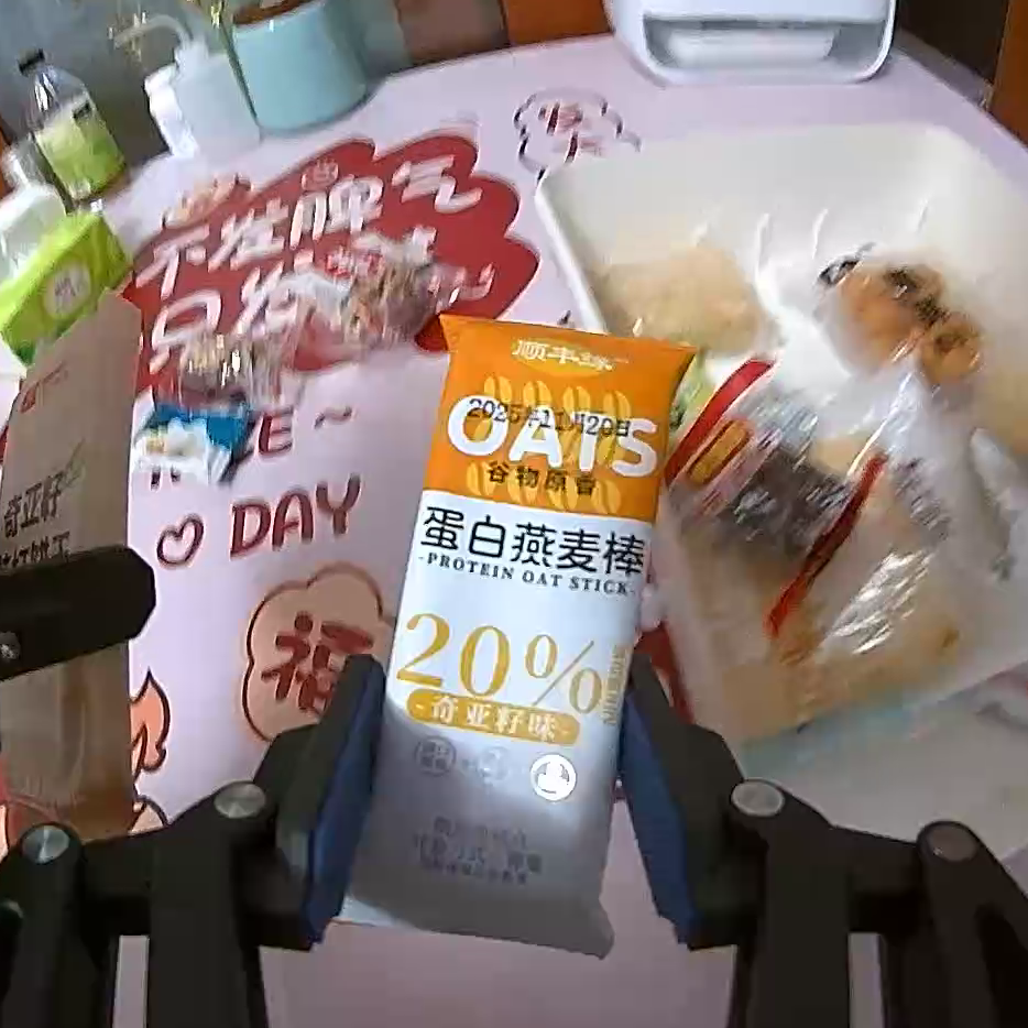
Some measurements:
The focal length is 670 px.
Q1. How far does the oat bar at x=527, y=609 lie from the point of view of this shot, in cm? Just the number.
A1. 11.1

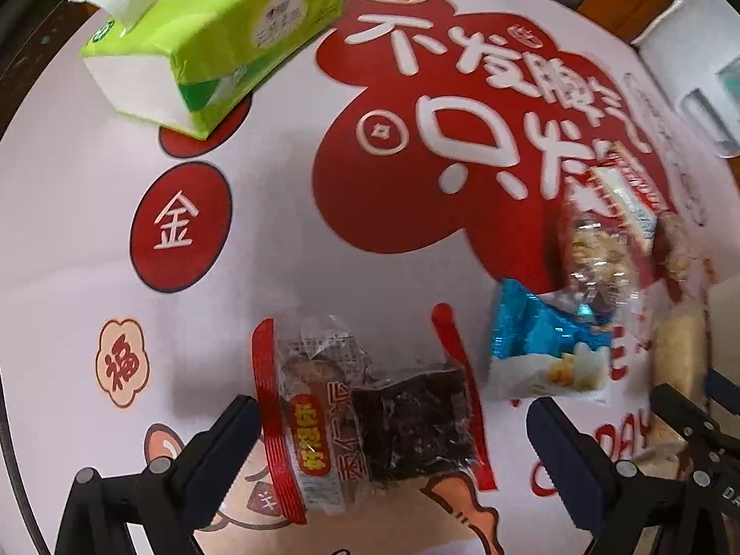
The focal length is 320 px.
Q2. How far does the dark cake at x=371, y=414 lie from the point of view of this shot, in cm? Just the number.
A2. 10.1

